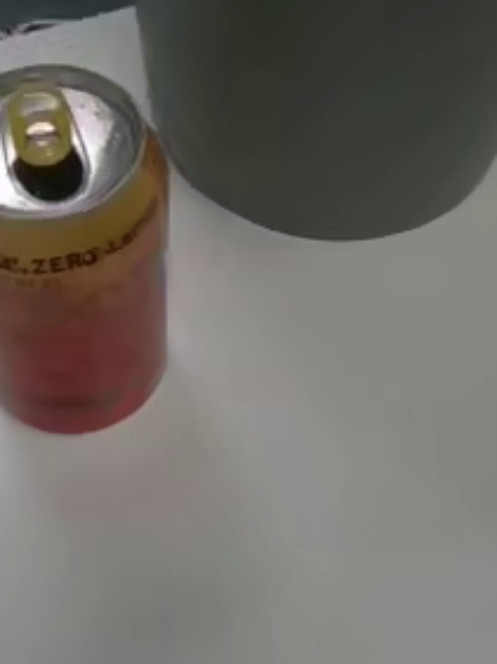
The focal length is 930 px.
Is there a can in view?
yep

